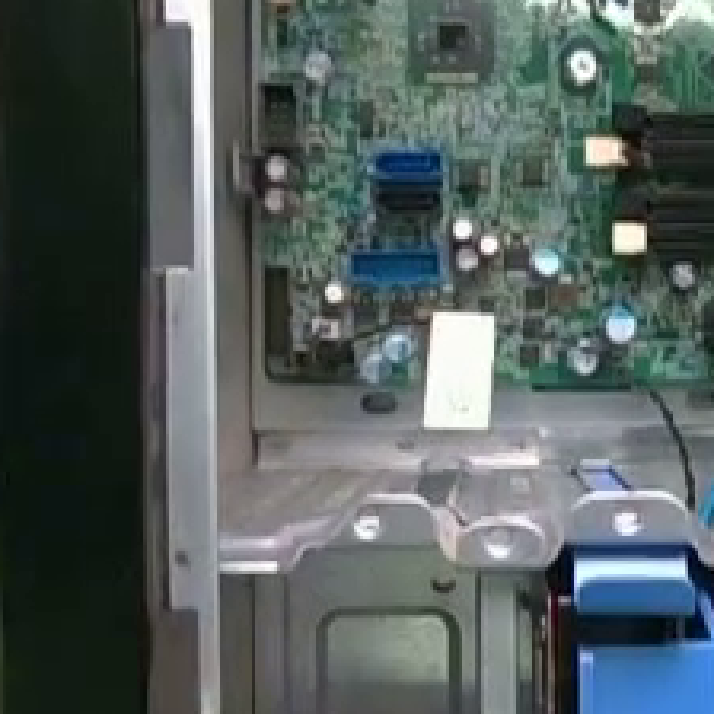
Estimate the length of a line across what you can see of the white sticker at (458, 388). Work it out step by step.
Real span ≈ 2.6 cm
Edges: (456, 433), (463, 312)
Span in pixels = sqrt((463 - 456)^2 + (433 - 312)^2) = 121 px
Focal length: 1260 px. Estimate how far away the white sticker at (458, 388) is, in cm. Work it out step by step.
Distance from the camera = focal length * real span / span in pixels = 1260 * 2.6 / 121 = 27.1 cm
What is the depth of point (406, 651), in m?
0.332
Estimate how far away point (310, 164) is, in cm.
31.3
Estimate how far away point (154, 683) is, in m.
0.163
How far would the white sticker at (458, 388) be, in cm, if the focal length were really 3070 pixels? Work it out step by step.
Distance from the camera = focal length * real span / span in pixels = 3070 * 2.6 / 121 = 66.0 cm
